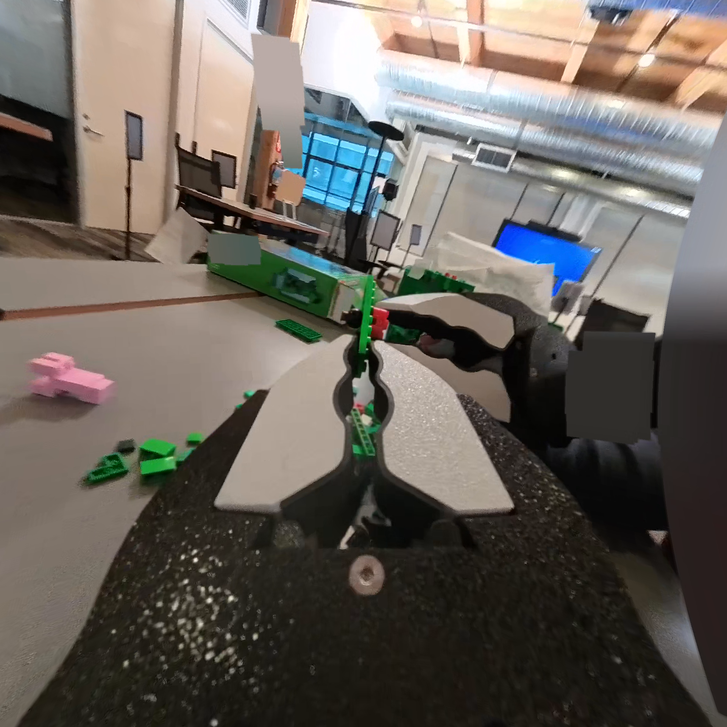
Range to the green plate at <365, 319>?
14.5 cm
which is deeper the spot at pixel <528, 151> or the spot at pixel <418, 392>
the spot at pixel <528, 151>
What is the distance between the camera and the spot at pixel <172, 706>?
3.8 cm
Compare the depth of the spot at pixel <429, 288> and the spot at pixel <388, 315>; which is closer to the camera?
the spot at pixel <388, 315>
Between the spot at pixel <89, 187> and the spot at pixel <592, 14>, which is nearer the lens?
the spot at pixel <592, 14>
